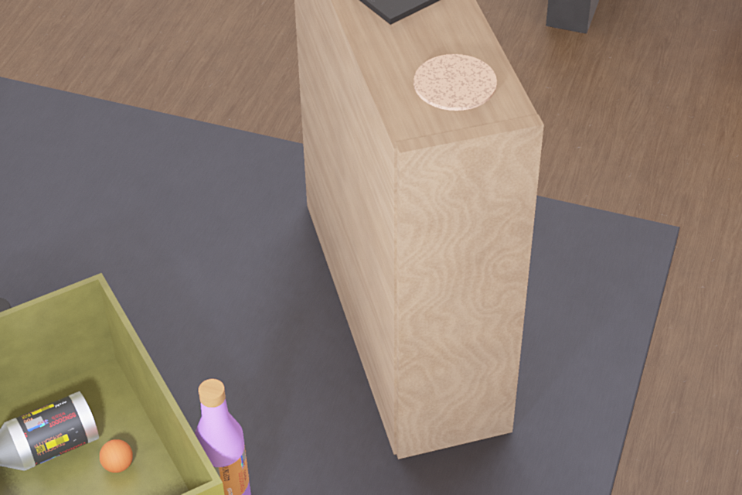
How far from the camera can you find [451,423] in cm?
185.1

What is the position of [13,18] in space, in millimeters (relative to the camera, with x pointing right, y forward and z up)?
(-979, 3886, 626)

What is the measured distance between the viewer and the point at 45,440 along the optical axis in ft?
6.012

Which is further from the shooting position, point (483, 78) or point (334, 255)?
point (334, 255)

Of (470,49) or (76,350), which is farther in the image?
(76,350)

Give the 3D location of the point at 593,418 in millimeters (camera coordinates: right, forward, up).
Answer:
(301, 1918, -230)

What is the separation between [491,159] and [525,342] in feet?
1.797

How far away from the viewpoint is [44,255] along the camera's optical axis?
2137mm

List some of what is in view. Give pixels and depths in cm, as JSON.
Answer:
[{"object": "bottle", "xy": [222, 439], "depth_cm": 170.6}, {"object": "coaster", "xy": [455, 82], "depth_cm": 154.8}]

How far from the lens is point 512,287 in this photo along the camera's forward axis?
1.685 metres

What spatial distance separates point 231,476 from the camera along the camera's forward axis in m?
1.753

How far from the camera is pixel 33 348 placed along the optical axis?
1897 mm

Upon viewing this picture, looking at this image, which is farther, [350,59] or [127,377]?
[127,377]

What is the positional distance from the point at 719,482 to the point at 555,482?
108.9 centimetres

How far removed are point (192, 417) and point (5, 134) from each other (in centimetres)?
67.7

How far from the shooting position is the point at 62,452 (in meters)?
1.857

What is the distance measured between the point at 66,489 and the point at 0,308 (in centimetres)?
33.8

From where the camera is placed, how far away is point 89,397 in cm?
194.9
